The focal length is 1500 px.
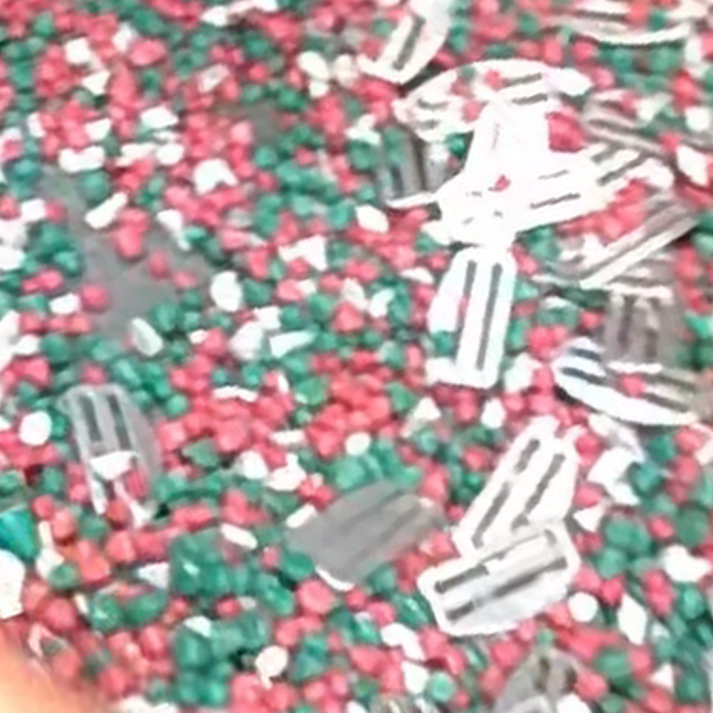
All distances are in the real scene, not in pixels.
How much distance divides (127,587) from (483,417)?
15.3 centimetres

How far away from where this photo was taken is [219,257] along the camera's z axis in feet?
1.924

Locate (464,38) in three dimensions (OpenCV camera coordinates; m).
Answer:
(0.045, -0.130, 0.620)

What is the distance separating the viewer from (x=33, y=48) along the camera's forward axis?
0.625 meters

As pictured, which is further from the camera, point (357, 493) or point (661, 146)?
point (661, 146)

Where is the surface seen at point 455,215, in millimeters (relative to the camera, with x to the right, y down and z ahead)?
(39, -55, 589)

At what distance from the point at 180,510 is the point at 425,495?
0.285 feet

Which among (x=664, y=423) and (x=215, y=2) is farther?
(x=215, y=2)

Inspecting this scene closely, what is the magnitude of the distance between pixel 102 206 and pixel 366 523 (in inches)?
6.84

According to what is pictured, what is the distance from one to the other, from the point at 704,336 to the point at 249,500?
180 millimetres

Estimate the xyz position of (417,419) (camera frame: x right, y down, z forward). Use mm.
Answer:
(23, 23, 552)

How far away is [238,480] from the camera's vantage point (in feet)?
1.735

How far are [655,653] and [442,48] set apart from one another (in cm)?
26.0

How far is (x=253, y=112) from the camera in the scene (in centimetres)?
62.6

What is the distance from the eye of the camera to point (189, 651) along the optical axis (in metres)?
0.464

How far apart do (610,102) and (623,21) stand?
3.6 centimetres

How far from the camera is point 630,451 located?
0.546m

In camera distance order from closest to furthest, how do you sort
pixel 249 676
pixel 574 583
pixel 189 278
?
pixel 249 676 → pixel 574 583 → pixel 189 278

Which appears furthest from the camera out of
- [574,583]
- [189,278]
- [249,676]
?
[189,278]

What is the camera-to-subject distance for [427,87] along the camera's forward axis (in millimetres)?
611

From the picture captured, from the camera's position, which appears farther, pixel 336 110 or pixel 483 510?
pixel 336 110

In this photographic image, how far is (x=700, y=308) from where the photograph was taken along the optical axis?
56.5 cm

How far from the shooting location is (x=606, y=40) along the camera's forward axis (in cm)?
61.6
